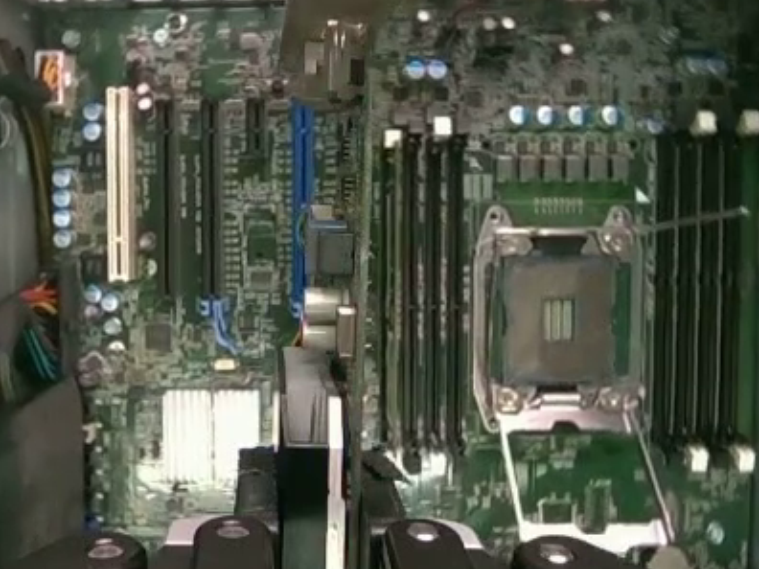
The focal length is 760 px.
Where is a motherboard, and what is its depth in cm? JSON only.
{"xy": [537, 179], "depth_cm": 34.0}
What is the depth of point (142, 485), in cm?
34.8
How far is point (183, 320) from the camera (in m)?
0.35
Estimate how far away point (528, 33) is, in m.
0.34
